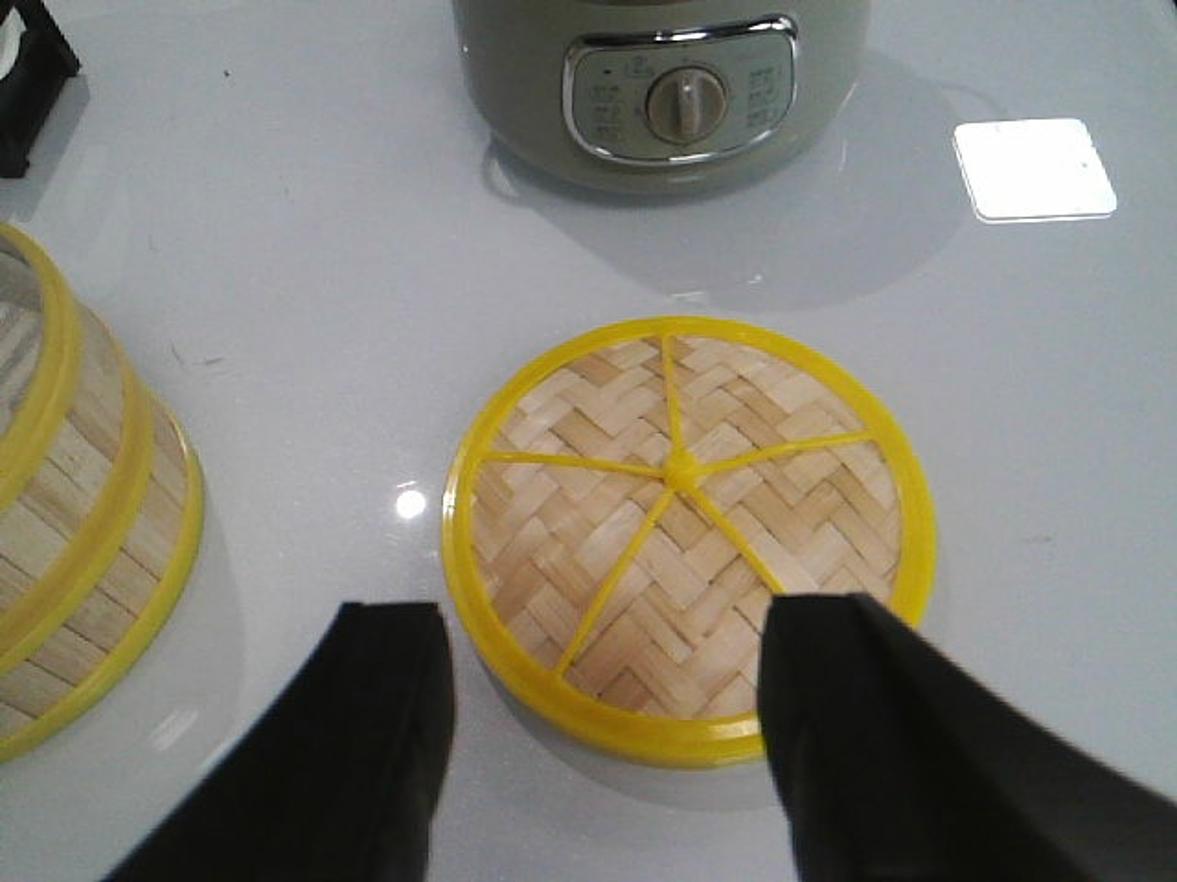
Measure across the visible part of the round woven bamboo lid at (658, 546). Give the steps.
Real size ≈ 21.7 cm
Endpoints: (502, 680), (852, 380)
Apparent size = √((852 - 502)² + (680 - 380)²) = 461 px
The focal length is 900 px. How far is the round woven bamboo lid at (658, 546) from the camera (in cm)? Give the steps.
Distance = focal length · real size / apparent size = 900 · 21.7 / 461 = 42.4 cm
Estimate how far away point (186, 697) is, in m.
0.397
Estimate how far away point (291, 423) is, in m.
0.476
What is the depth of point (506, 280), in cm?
52.3
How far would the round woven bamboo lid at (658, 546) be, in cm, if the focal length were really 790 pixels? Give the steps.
Distance = focal length · real size / apparent size = 790 · 21.7 / 461 = 37.2 cm
